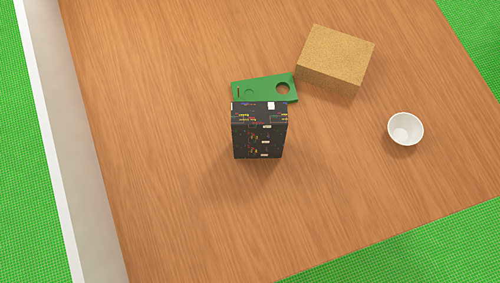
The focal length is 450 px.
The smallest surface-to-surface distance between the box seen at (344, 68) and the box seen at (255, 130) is 19.6 cm.
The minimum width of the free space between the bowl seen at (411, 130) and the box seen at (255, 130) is 29.3 cm.
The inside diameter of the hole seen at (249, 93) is 2.9 cm.
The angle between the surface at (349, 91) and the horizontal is 90 degrees.
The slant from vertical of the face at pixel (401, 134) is 90 degrees.
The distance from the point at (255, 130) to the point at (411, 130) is 49.2 cm.
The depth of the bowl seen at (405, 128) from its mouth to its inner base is 4.6 cm.
